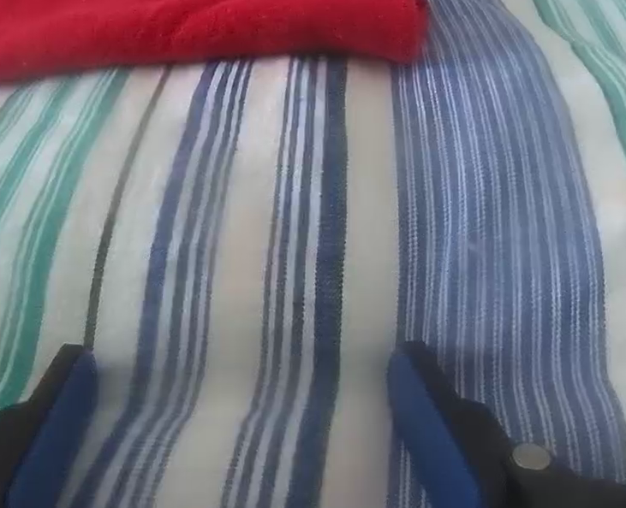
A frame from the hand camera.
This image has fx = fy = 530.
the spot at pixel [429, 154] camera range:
12.6 centimetres
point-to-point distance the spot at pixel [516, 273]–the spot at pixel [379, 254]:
2.9 centimetres
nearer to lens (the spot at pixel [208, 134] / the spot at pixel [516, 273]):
the spot at pixel [516, 273]
